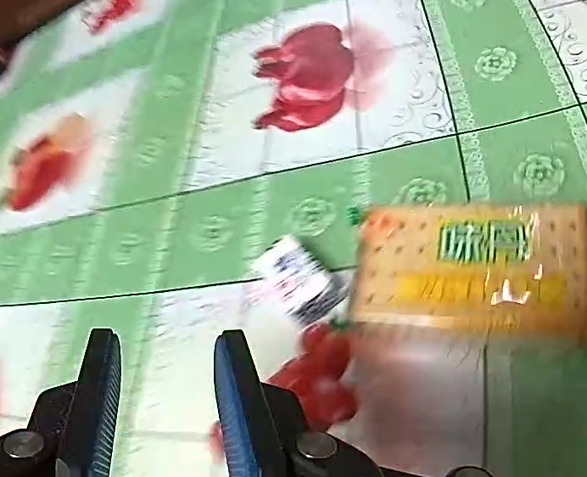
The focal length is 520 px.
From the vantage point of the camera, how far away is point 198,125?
295 millimetres

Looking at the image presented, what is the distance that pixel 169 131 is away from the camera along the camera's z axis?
30.3cm

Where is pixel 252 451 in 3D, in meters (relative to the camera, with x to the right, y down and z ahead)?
(-0.005, 0.035, 0.081)

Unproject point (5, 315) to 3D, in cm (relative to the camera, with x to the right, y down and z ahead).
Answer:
(-16.8, 4.8, 27.3)

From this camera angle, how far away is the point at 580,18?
0.733ft

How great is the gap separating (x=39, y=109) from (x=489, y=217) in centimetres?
37.9

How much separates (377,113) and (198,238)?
0.346ft

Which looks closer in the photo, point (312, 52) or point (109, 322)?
point (109, 322)

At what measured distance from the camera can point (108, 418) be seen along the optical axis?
0.090 meters

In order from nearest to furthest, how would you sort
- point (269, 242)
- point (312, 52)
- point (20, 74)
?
point (269, 242) → point (312, 52) → point (20, 74)

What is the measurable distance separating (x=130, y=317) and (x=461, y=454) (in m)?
0.160

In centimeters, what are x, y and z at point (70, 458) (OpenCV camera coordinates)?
(-3.4, 3.7, 7.4)

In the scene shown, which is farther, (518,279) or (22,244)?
(22,244)

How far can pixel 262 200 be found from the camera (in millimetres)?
246

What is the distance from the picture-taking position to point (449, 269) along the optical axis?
0.170 metres

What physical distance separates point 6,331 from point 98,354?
206 mm

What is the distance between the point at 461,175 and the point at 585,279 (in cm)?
7.7

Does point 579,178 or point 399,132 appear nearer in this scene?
point 579,178

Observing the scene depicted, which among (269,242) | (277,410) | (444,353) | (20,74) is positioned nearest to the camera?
(277,410)

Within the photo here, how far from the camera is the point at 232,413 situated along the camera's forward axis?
9.4 cm

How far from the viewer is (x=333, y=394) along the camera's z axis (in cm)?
18.2

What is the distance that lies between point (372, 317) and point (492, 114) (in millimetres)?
113

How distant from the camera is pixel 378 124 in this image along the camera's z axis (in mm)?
243
